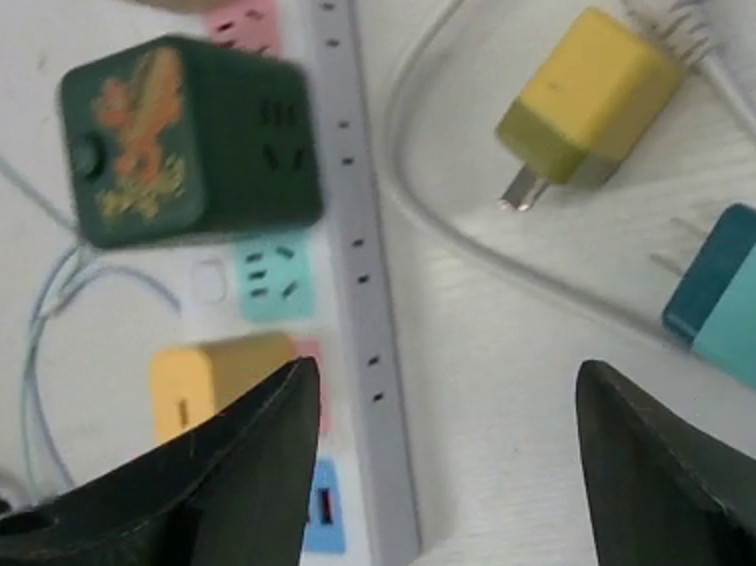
> With columns numbered from the right edge, is the column shift that would bring the loose yellow plug to the centre positive or negative?
positive
> From the camera's perspective, is 'to the left of the white power strip' a wrong description of where the dark green cube near (189, 143) is?
no
> Splitting the picture with one vertical line so the loose yellow plug and the dark green cube near (189, 143) land on different sides, which side gets the dark green cube near (189, 143): left or right?
left
> A scanner reads this picture one horizontal line at a time, beginning with the bottom line. Which of the loose yellow plug or the white power strip does it reach first?
the white power strip
